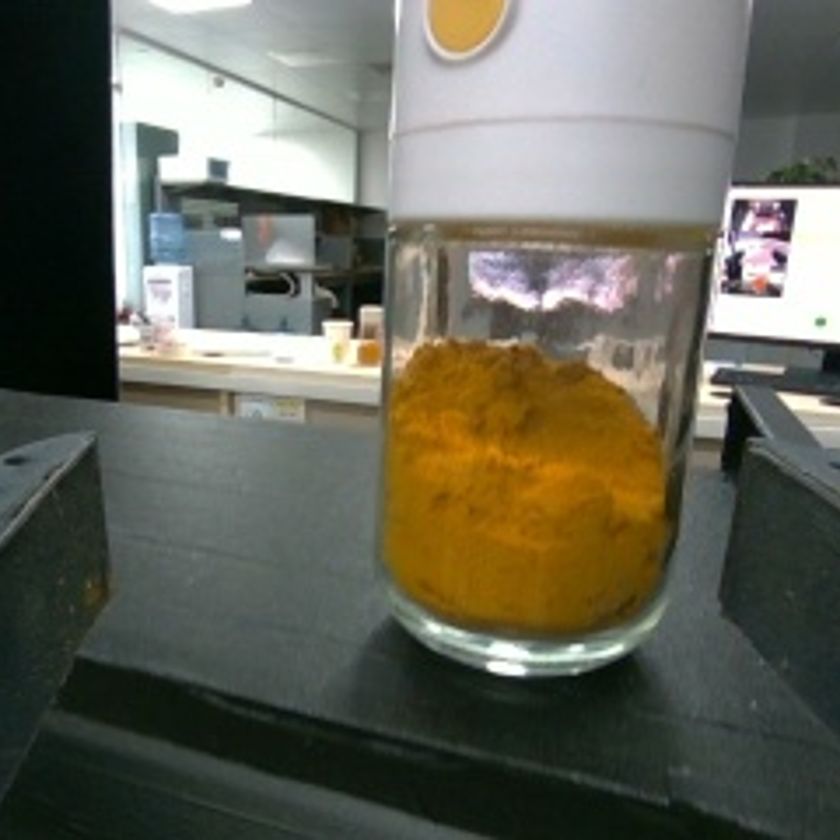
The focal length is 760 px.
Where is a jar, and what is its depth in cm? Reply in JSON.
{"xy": [568, 99], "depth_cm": 10.3}
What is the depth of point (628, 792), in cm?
10.4
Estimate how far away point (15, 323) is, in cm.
144.4
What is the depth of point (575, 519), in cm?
11.7
